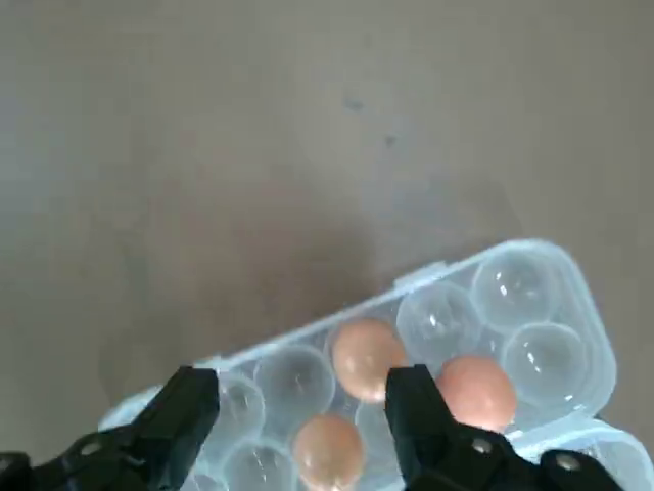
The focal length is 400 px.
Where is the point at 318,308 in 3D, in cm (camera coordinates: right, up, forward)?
(-0.8, -3.9, 26.5)

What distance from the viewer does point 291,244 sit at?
26.3 centimetres

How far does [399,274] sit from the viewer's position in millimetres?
261

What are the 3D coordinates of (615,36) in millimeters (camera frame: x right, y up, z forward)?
(177, 132, 243)

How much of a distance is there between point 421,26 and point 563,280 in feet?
0.58

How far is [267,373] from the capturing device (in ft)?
0.81

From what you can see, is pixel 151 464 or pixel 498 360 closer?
pixel 151 464

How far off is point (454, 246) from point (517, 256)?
1.59 inches

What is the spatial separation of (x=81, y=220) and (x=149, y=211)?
49mm

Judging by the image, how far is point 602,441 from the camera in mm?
230

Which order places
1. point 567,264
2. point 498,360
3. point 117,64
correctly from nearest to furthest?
point 567,264 → point 498,360 → point 117,64

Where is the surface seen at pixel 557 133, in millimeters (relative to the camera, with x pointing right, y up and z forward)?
(144, 74, 249)

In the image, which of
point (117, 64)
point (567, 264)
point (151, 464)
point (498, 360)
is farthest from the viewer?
point (117, 64)

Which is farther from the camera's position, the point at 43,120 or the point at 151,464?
the point at 43,120

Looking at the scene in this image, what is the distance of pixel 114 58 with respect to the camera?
0.26 meters

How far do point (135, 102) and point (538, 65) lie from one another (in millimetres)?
262

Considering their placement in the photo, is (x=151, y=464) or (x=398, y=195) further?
(x=398, y=195)

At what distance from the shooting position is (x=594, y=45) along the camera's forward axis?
0.800 feet

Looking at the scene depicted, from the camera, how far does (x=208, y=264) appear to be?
0.27 meters

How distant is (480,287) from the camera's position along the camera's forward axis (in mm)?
238

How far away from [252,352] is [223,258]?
68 millimetres

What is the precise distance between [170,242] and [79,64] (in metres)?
0.13

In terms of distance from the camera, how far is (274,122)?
0.26 metres
